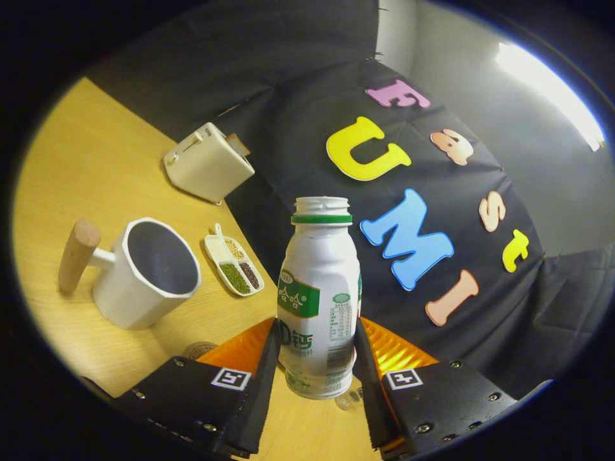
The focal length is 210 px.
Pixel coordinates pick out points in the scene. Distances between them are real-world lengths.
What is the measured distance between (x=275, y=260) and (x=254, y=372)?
0.740m

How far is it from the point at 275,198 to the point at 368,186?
1.260 ft

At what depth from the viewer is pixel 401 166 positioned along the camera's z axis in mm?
839

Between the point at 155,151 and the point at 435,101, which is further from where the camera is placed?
the point at 435,101

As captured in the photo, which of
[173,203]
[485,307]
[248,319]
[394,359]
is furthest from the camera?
[485,307]

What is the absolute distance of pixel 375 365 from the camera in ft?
0.251

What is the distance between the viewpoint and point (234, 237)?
23.89 inches

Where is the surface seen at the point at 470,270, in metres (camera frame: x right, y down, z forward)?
(0.758, 0.208, 0.747)

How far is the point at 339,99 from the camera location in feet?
2.996

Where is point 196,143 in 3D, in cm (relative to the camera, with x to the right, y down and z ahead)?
(-28.6, -25.8, 44.1)

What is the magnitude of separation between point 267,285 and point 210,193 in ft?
1.167

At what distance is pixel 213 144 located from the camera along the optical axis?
1.454 ft

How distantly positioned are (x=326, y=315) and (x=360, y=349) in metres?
0.034

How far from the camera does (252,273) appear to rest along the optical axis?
0.476 m

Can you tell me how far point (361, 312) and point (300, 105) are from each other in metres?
1.166

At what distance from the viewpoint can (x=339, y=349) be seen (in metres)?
0.110

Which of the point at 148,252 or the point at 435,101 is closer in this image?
the point at 148,252

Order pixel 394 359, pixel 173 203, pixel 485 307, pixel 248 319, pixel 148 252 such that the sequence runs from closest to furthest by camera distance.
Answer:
1. pixel 394 359
2. pixel 148 252
3. pixel 248 319
4. pixel 173 203
5. pixel 485 307

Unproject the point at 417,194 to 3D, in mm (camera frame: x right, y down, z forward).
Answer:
(474, -183, 814)

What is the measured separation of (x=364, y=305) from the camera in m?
0.757

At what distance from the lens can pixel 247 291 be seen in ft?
1.297

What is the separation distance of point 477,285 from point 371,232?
25.27 inches

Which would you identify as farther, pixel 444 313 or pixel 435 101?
pixel 435 101
